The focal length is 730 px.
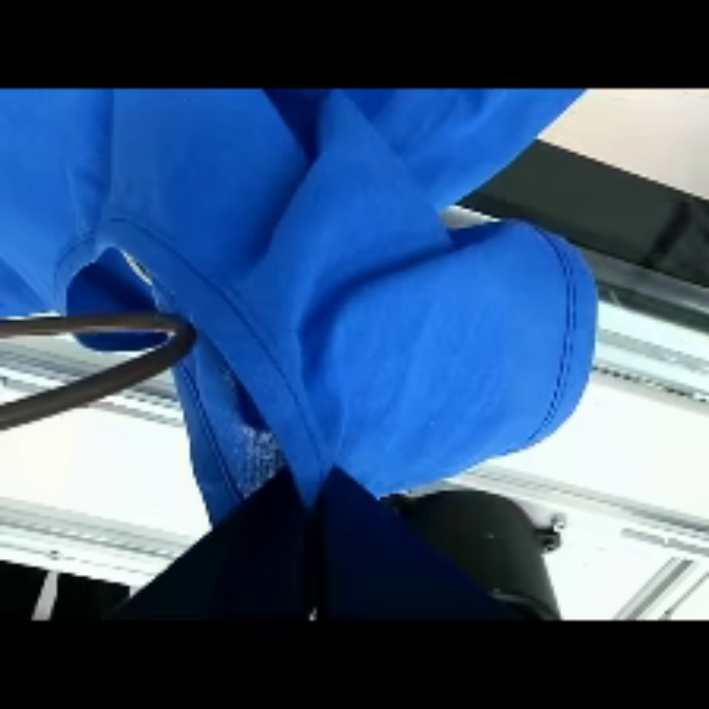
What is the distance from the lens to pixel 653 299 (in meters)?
0.37

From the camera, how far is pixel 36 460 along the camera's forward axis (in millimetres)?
447

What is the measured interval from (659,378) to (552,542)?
12.5 centimetres

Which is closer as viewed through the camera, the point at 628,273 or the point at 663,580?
the point at 628,273

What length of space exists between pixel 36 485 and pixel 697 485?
0.41m

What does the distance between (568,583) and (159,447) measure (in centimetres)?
29.5

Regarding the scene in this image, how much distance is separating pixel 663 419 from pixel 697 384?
27 millimetres

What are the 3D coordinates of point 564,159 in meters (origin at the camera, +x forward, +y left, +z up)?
(0.326, -0.115, 0.105)

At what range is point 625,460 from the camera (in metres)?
0.44

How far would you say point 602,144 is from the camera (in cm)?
32.2

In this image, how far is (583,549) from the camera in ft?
1.57

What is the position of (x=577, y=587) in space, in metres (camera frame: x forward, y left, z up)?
(0.509, -0.189, -0.136)

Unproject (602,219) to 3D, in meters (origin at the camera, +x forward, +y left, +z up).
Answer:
(0.346, -0.140, 0.083)

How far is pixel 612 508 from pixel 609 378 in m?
0.10

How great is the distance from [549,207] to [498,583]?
7.67 inches

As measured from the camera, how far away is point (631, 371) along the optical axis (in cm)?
39.6

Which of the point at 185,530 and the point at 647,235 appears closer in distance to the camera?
the point at 647,235

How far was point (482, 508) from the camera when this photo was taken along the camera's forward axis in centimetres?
43.6

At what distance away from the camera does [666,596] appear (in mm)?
520

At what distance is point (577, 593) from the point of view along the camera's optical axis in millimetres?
514
